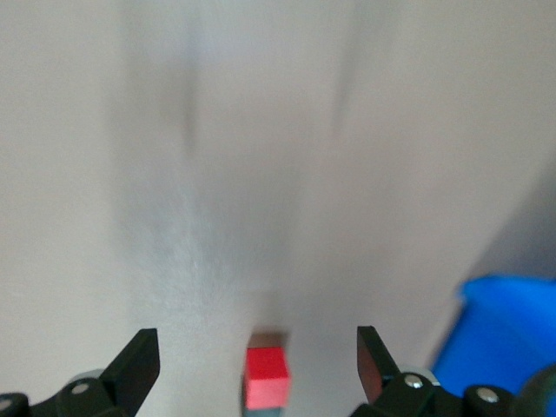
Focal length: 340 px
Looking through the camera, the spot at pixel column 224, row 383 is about 0.33m away.
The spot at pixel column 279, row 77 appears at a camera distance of 0.22m.
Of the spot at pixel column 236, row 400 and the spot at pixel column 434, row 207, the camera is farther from the spot at pixel column 236, row 400.
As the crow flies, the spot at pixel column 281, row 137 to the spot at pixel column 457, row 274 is 0.22m.
